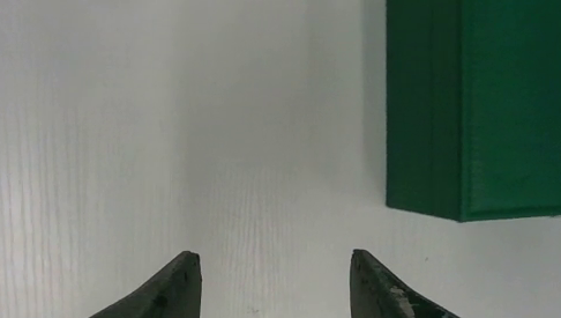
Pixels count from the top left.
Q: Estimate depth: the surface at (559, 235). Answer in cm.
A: It's 40.3 cm away.
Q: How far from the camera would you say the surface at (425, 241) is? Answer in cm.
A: The surface at (425, 241) sits about 36.8 cm away.
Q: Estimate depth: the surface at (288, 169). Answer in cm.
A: 33.8 cm from the camera.
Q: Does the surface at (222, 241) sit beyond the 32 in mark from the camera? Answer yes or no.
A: no
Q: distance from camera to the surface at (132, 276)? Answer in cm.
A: About 30.9 cm.
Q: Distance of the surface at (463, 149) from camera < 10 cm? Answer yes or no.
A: no
